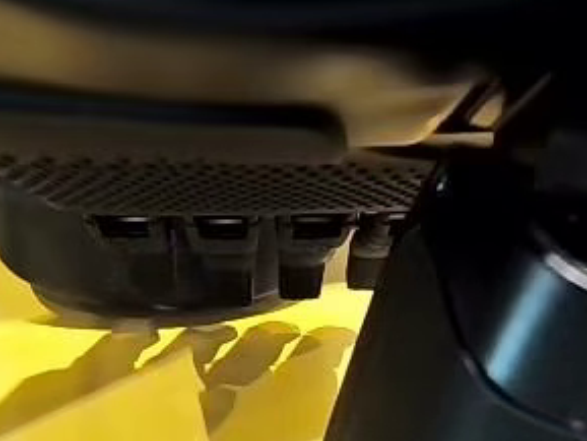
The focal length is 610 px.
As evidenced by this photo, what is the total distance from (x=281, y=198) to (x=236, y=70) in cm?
3.5

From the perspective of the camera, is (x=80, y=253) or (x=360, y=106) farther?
(x=80, y=253)

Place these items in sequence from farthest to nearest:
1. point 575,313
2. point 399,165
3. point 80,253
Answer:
point 80,253, point 399,165, point 575,313

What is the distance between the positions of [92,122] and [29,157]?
0.051 feet

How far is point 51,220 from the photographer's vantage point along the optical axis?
136mm

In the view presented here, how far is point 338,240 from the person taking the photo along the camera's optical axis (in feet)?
0.38

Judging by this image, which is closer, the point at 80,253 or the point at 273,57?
the point at 273,57

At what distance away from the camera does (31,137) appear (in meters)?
0.07

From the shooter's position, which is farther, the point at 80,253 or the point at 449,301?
the point at 80,253

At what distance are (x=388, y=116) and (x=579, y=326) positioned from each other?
0.03 meters

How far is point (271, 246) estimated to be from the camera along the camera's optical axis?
130 mm

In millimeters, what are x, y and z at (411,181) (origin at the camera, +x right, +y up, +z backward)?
(14, 4, -77)

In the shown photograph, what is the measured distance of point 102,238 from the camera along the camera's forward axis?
0.383 ft

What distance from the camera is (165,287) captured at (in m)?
0.14

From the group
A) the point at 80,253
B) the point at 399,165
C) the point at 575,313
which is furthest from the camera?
the point at 80,253

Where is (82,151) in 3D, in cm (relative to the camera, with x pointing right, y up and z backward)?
(-2.3, 0.7, -6.7)

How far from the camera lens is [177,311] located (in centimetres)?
14.4

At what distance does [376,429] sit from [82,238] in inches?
3.81

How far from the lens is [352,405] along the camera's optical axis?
6.4 cm

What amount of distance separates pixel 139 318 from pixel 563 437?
0.12 metres

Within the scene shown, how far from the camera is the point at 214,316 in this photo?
0.480ft

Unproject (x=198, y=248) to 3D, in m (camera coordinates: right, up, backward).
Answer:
(-0.019, -0.006, -0.122)

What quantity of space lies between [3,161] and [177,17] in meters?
0.04
